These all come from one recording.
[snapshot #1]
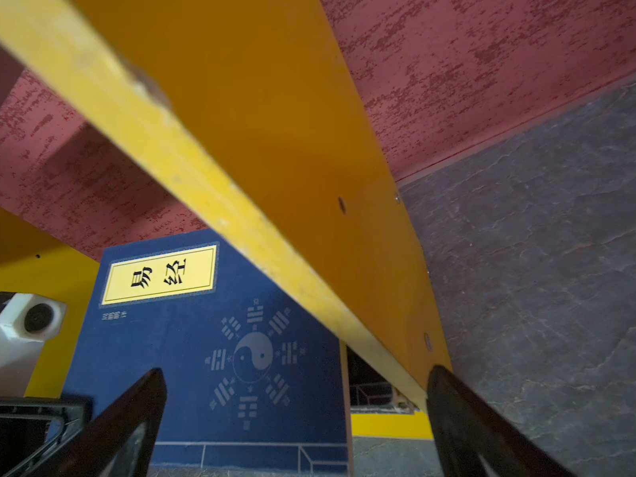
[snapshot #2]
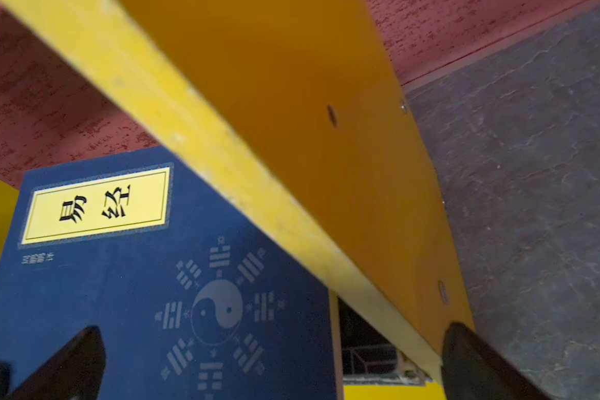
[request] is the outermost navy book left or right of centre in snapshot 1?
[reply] left
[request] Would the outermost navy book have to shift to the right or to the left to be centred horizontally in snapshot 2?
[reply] right
